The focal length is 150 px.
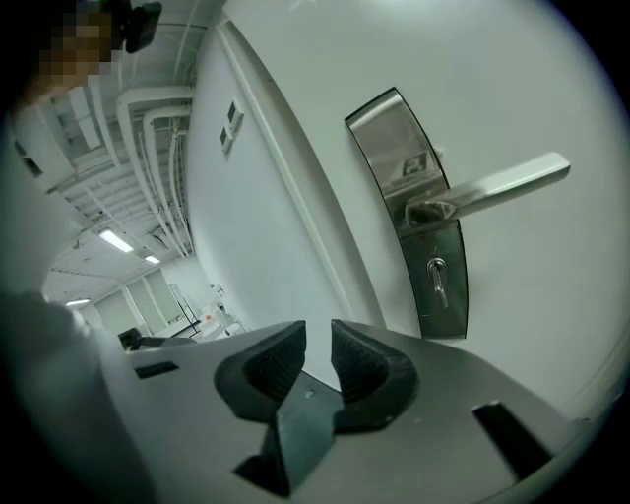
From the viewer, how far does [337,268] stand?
292 mm

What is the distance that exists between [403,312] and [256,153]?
1.596ft

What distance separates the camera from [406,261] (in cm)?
17.1

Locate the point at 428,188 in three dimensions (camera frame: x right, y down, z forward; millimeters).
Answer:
(118, -64, 129)

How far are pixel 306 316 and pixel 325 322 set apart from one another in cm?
9.5

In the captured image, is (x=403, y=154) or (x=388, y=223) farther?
(x=388, y=223)

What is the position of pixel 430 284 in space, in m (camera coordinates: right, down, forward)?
(0.145, 0.045, 0.160)

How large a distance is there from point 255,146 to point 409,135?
0.38 meters

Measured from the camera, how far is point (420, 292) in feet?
0.56

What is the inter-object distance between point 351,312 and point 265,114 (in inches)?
19.07

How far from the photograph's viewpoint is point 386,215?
0.17m

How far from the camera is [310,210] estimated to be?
0.28 meters

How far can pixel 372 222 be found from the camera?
0.603 ft

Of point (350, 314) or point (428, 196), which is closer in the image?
point (428, 196)

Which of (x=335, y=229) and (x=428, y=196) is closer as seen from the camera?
(x=428, y=196)

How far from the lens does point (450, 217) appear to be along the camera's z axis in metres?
0.12

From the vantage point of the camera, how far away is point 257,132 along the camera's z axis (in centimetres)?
31.7

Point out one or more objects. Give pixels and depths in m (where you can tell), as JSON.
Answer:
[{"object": "lever handle", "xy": [492, 187]}, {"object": "metal lock plate", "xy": [408, 213], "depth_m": 0.152}, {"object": "key", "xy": [435, 282], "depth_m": 0.155}]
